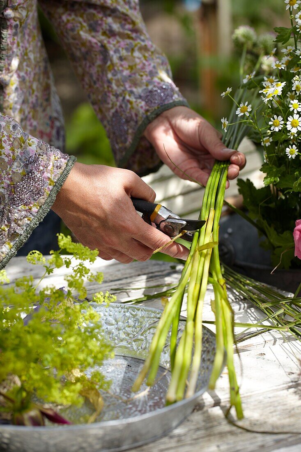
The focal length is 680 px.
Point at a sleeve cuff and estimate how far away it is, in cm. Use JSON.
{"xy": [144, 126], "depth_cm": 98.1}
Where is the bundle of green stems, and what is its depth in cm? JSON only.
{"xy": [196, 296], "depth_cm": 67.1}
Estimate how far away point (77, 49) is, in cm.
101.9
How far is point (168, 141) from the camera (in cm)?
96.6
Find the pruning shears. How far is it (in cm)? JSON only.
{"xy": [167, 219], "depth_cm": 76.6}
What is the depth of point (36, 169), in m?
0.735
